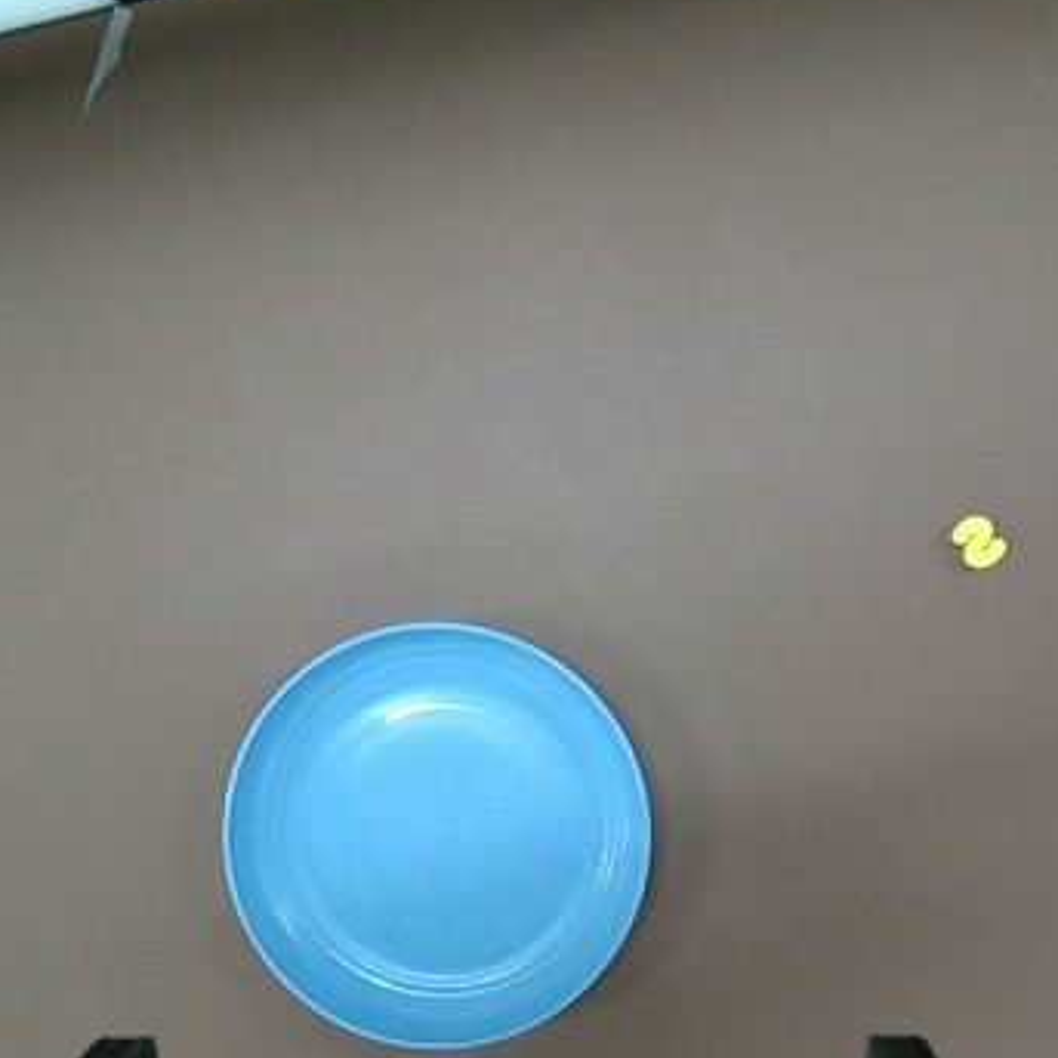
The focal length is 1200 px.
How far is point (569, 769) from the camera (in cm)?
56.4
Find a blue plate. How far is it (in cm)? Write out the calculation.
Location: (436, 794)
Endpoints: (226, 835), (649, 835)
Apparent span = 649 − 226 = 423 px
Physical span ≈ 19.7 cm
Depth = focal length × physical span ÷ apparent span = 1200 × 19.7 ÷ 423 = 55.9 cm
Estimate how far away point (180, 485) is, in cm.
57.8
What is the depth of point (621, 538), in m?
0.574
